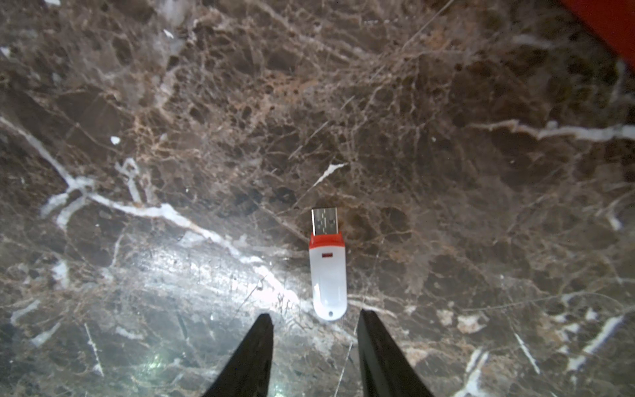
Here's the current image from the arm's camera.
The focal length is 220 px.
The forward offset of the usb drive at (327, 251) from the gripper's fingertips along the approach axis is 2.2 cm.
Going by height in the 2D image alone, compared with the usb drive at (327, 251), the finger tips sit lower.
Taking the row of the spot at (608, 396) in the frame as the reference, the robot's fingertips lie above it.
